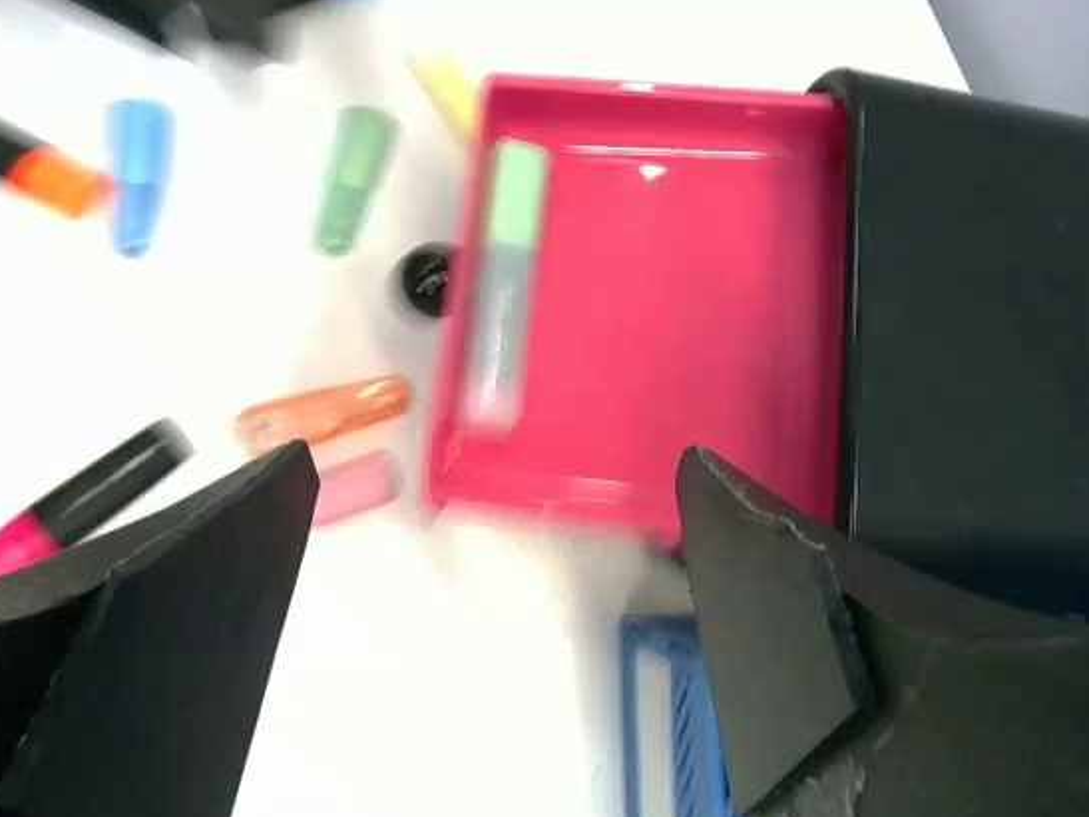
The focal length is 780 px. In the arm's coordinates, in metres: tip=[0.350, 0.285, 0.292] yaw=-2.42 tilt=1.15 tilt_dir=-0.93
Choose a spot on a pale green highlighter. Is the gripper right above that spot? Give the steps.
Pale green highlighter: at (504, 287)
Going straight down, the gripper lands at: (422, 539)
Offset right in the picture ≈ 0.022 m
Offset up in the picture ≈ 0.091 m
Picture right, in the arm's axes = (cos(yaw), sin(yaw)) = (cos(-2.42), sin(-2.42)) = (-0.751, -0.661)
Picture up, in the arm's axes = (-sin(yaw), cos(yaw)) = (0.661, -0.751)
Move = offset right × picture right + offset up × picture up = 0.022 × (-0.751, -0.661) + 0.091 × (0.661, -0.751) = (0.044, -0.083) m
Target = tip + move = (0.350, 0.285) + (0.044, -0.083) = (0.394, 0.202) m
Length of the move = √(0.044² + (-0.083)²) = 0.094 m
Lined up (within 0.02 m)? 0.094 ≥ 0.02, so no
